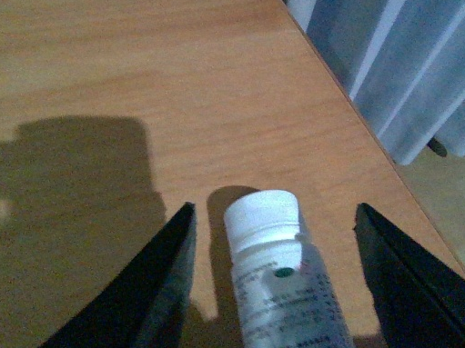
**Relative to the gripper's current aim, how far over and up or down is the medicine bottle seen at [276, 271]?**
Right by 1 millimetre / down by 16 millimetres

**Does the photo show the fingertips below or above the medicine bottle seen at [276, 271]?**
Above

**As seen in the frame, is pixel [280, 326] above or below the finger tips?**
Below

